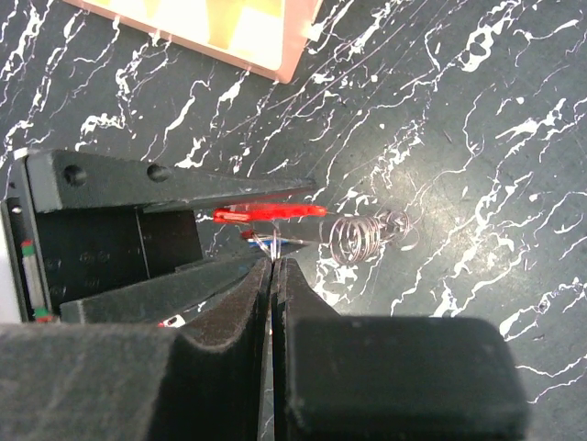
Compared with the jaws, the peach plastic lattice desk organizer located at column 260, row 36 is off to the left.
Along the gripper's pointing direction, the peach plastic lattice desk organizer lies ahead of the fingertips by 320mm.
